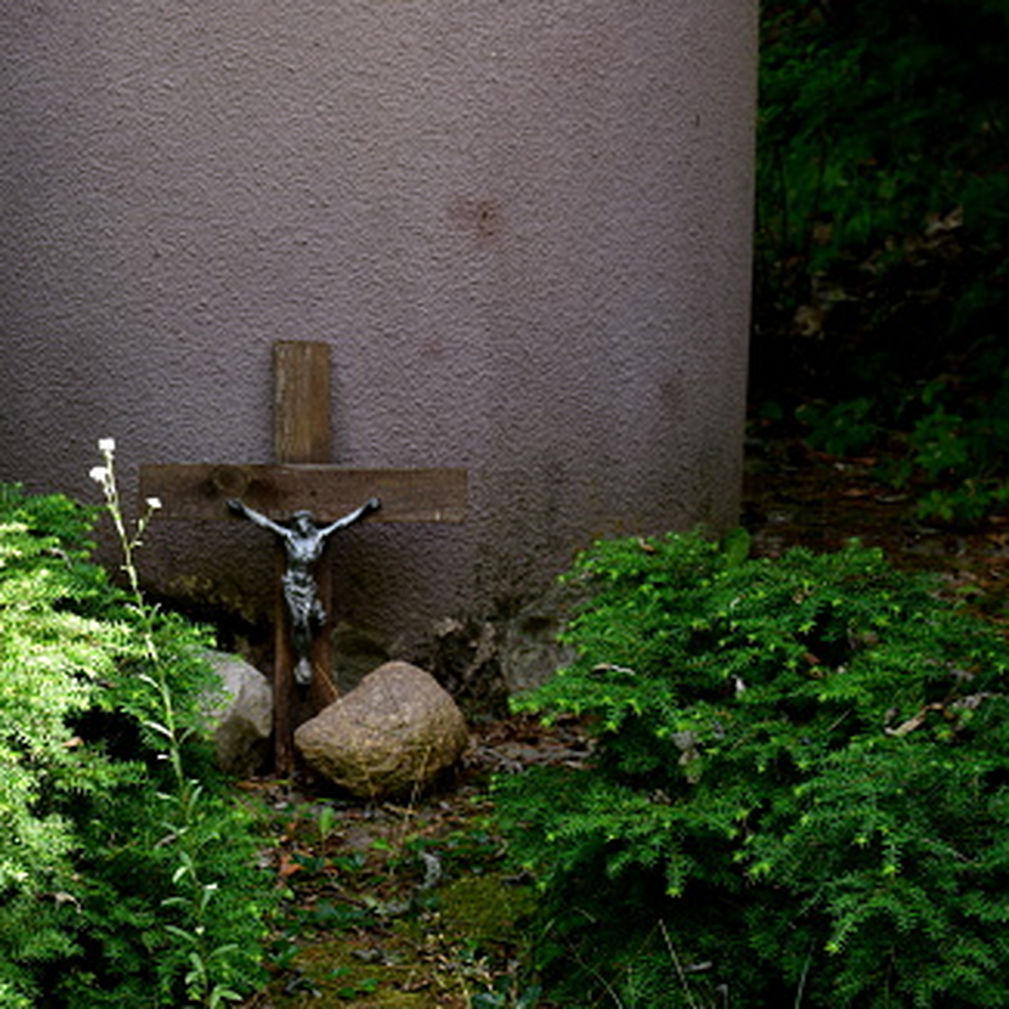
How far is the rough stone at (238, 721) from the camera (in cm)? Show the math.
Opposite edges: (237, 655), (237, 774)
Real span ≈ 35.4 cm
Span in the image = 774 − 655 = 119 px
Focal length ≈ 1690 px
Distance = focal length × real span ÷ span in the image = 1690 × 35.4 ÷ 119 = 502.7 cm
